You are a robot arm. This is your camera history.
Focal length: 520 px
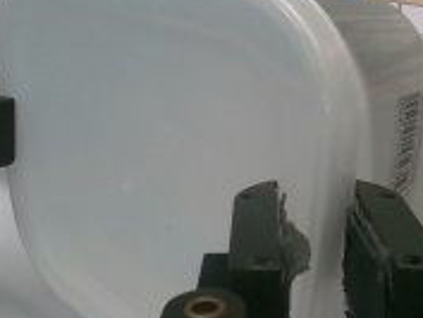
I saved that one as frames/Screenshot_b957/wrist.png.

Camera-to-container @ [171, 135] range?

I'd say 0.150 m.

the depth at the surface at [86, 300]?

It's about 0.197 m away.

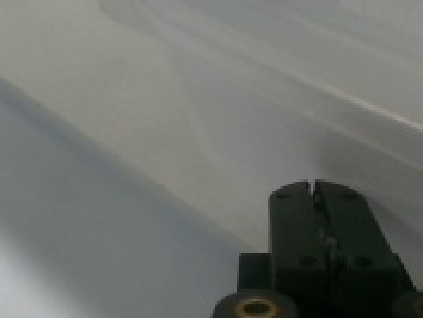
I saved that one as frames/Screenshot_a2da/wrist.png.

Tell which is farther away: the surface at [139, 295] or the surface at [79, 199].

The surface at [79, 199], it's more distant.

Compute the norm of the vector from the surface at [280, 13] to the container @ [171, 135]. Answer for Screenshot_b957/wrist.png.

It comes to 0.060 m.

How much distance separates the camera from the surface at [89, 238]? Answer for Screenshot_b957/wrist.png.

About 0.191 m from the camera.

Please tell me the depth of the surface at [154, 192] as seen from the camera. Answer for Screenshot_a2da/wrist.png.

Somewhere near 0.174 m.

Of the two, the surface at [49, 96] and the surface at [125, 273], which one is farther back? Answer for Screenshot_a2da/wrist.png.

Probably the surface at [49, 96].

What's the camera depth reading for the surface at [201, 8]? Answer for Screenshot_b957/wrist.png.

Around 0.120 m.

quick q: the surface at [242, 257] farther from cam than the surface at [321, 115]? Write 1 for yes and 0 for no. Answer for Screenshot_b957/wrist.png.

0

